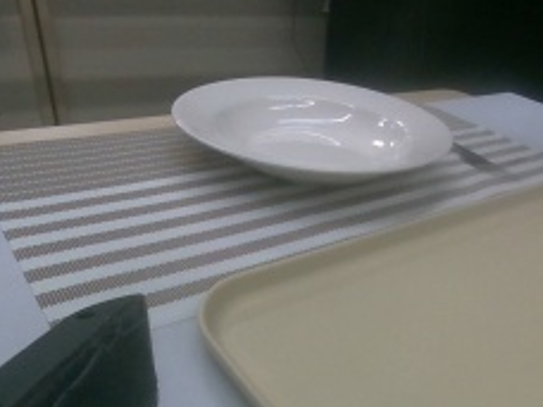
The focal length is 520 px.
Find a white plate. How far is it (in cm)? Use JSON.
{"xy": [322, 132], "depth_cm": 45.6}
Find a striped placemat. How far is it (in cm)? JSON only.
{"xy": [134, 215], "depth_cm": 31.2}
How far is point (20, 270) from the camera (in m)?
0.257
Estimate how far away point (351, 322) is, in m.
0.249
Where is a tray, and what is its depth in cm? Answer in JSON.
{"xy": [425, 346], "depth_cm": 24.1}
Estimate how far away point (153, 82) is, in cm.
148.4
